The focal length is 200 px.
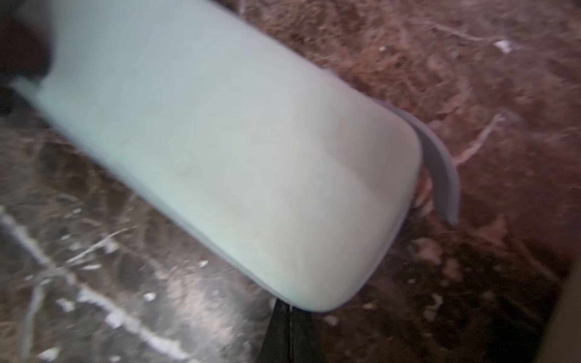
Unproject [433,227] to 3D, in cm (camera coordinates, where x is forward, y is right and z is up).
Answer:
(10.7, 7.7, -2.0)

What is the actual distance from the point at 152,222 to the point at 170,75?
7.0cm

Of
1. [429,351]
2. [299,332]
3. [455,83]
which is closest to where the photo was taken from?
[299,332]

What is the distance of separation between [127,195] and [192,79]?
0.071 meters

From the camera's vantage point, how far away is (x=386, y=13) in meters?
0.127

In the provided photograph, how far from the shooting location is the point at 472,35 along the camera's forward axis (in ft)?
0.405

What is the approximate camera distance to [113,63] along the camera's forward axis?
91 mm

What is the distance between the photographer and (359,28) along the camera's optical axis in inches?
4.94

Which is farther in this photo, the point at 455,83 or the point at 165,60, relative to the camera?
the point at 455,83

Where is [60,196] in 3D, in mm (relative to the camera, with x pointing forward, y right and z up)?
(113, -126, -5)

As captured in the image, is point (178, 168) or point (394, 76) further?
point (394, 76)

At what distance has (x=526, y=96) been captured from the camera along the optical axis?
117mm

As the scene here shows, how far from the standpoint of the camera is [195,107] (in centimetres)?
8.9

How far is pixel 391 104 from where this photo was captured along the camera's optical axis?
0.386 feet

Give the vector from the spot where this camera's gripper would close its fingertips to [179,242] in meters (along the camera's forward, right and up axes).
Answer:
(0.013, -0.062, 0.023)

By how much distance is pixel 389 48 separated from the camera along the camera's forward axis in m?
0.123

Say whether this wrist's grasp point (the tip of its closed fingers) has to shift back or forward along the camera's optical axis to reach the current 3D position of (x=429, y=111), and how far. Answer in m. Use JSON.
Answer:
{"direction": "forward", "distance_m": 0.022}

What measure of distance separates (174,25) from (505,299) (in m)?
0.201

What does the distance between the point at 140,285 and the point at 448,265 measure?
0.158m

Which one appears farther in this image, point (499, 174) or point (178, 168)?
point (499, 174)

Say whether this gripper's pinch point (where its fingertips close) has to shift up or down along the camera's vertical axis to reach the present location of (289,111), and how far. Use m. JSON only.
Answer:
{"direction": "up", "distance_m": 0.082}

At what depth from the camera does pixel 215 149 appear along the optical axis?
0.087m

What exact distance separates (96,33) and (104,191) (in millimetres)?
72

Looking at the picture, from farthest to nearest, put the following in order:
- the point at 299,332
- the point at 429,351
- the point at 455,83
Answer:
the point at 455,83
the point at 429,351
the point at 299,332

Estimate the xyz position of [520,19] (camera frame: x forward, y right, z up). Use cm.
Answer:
(12.4, 14.2, 9.5)

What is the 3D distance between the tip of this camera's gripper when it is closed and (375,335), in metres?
0.042

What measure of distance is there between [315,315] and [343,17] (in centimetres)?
16.2
